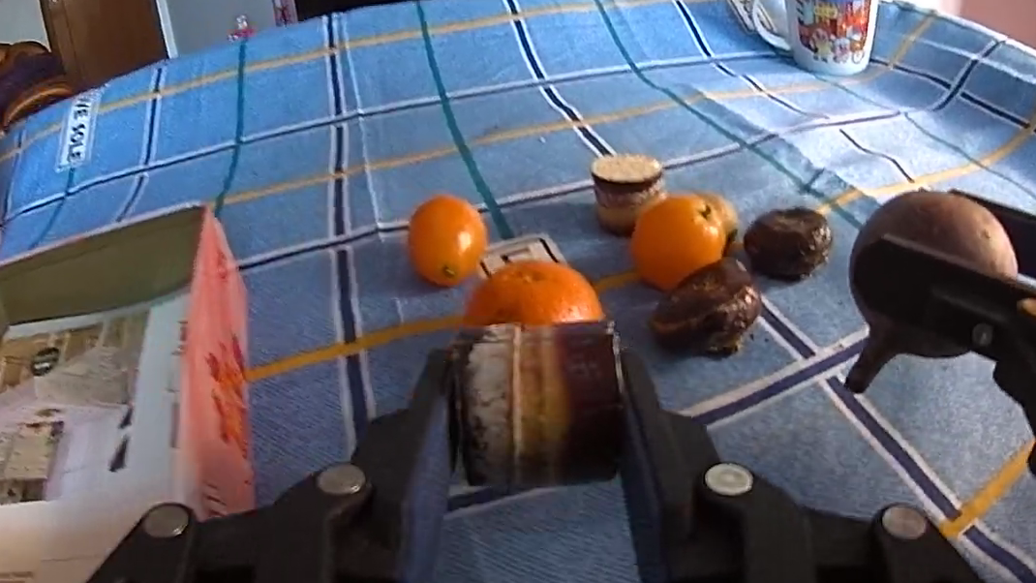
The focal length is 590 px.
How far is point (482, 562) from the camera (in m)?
0.14
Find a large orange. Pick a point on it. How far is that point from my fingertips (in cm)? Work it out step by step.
Where the fingertips would meet: at (534, 373), depth: about 13.1 cm
Large orange: at (678, 235), depth: about 21.8 cm
Forward = object depth - fingertip depth = 21.8 - 13.1 = 8.7 cm
Right of the fingertips: about 5.4 cm
Down from the fingertips: about -2.9 cm
Distance = sqrt(forward^2 + right^2 + down^2) = sqrt(8.7^2 + 5.4^2 + (-2.9)^2) = 10.6 cm
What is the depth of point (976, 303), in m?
0.10
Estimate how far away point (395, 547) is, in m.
0.07
